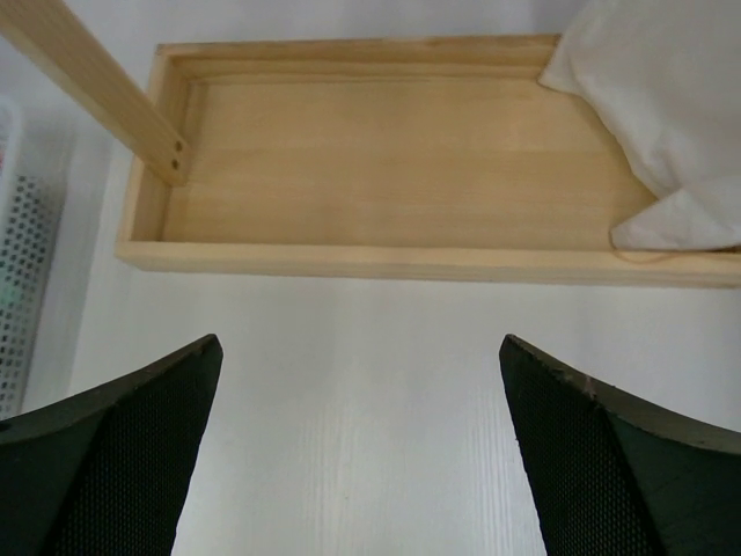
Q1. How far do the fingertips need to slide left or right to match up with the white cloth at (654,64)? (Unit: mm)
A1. right 241 mm

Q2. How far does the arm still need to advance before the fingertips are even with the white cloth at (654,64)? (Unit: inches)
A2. ~11.7 in

